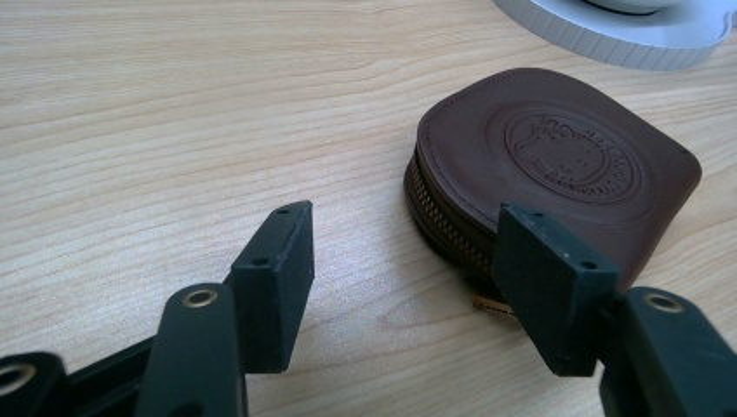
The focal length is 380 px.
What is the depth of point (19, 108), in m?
0.15
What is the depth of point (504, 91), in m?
0.15
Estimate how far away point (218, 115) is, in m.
0.16
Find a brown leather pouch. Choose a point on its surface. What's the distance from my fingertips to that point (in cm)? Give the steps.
Where the fingertips would meet: at (400, 233), depth ≈ 11.4 cm
Brown leather pouch: at (531, 143), depth ≈ 13.5 cm
Forward = object depth - fingertip depth = 13.5 - 11.4 = 2.1 cm
Right of the fingertips ≈ 4.9 cm
Down from the fingertips ≈ -3.1 cm
Straight-line distance = √(forward² + right² + down²) = √(2.1² + 4.9² + (-3.1)²) = 6.2 cm
